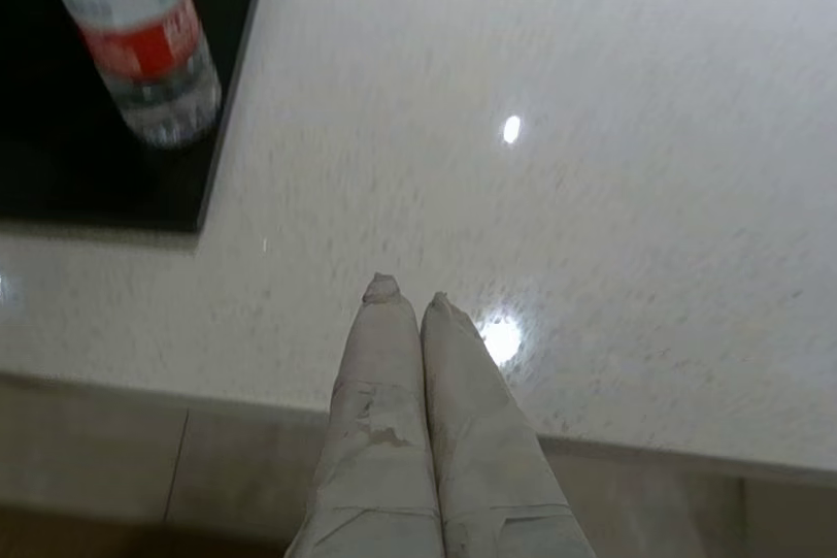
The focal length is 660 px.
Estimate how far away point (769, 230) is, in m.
0.376
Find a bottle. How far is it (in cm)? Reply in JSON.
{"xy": [152, 61], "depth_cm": 34.7}
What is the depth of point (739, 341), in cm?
35.6
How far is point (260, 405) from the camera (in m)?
0.358
